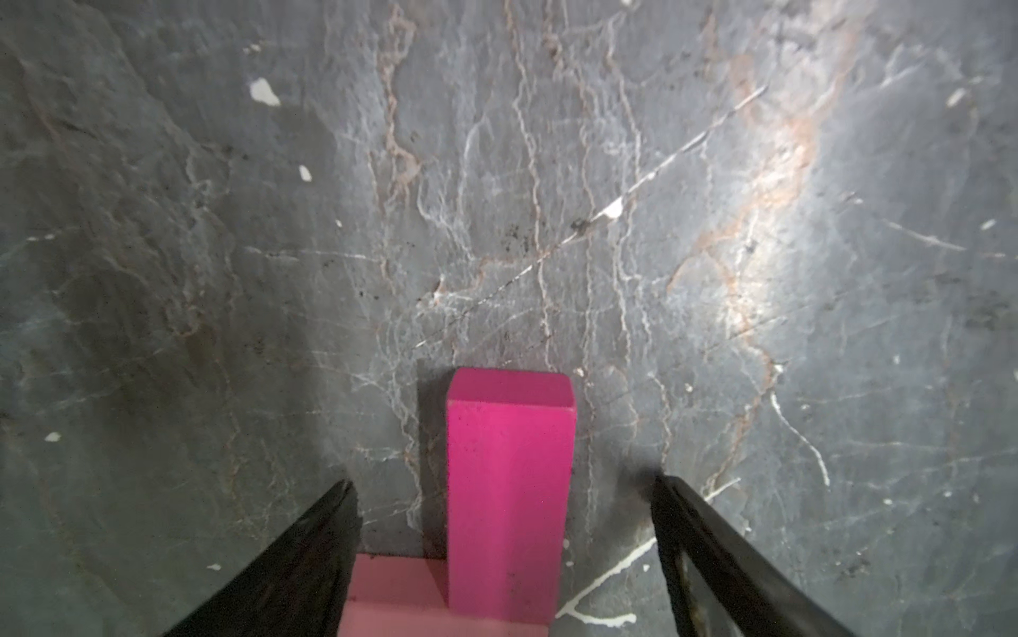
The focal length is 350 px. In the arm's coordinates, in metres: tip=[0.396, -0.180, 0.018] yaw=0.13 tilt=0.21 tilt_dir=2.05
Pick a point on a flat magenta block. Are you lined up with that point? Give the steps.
Flat magenta block: at (509, 496)
Where the gripper would land: (508, 505)
Gap right in the picture ≈ 0.002 m
Gap up in the picture ≈ 0.012 m
Picture right, in the arm's axes = (cos(yaw), sin(yaw)) = (cos(0.13), sin(0.13)) = (0.992, 0.130)
Picture up, in the arm's axes = (-sin(yaw), cos(yaw)) = (-0.130, 0.992)
Move = gap right × picture right + gap up × picture up = 0.002 × (0.992, 0.130) + 0.012 × (-0.130, 0.992) = (0.000, 0.012) m
New position = tip + move = (0.396, -0.180) + (0.000, 0.012) = (0.396, -0.168) m
Length of the move = √(0.000² + 0.012²) = 0.012 m
Lined up (within 0.02 m)? 0.012 < 0.02, so yes
